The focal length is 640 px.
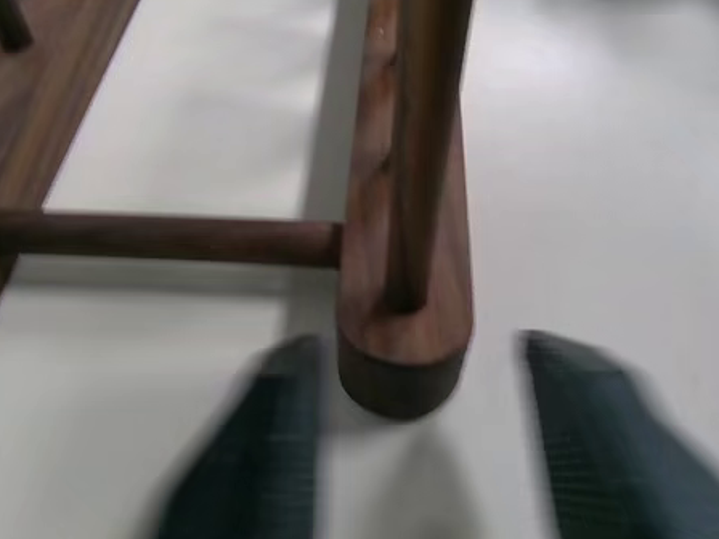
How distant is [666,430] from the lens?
6.6 centimetres

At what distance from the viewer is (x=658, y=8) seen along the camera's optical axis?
0.202m

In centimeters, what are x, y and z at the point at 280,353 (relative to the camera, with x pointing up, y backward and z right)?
(-1.2, -9.1, -1.1)

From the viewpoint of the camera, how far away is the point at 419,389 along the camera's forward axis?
0.100 metres

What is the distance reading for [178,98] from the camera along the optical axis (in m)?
0.167

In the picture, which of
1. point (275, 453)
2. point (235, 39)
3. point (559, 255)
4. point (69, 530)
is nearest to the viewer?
point (275, 453)

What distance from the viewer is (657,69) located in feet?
0.590

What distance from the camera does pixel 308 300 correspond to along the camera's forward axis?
124 millimetres

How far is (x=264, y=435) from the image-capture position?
6.9cm

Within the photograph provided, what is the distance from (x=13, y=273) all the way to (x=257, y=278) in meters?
0.050

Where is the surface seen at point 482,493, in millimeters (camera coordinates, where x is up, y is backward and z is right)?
(-36, -100, 20)

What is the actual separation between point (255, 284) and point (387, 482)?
0.154 ft

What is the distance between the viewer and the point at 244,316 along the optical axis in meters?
0.120

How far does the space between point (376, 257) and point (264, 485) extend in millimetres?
52

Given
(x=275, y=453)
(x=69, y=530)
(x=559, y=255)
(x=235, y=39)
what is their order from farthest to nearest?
(x=235, y=39) > (x=559, y=255) > (x=69, y=530) > (x=275, y=453)

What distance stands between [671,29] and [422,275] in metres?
0.150

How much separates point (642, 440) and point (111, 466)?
0.261 feet

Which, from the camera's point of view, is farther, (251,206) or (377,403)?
(251,206)

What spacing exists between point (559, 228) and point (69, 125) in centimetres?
11.8

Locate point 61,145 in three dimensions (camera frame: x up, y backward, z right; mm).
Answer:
(29, -152, -71)

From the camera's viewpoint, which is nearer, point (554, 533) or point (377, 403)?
point (554, 533)

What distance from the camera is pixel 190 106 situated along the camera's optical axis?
16.4 centimetres
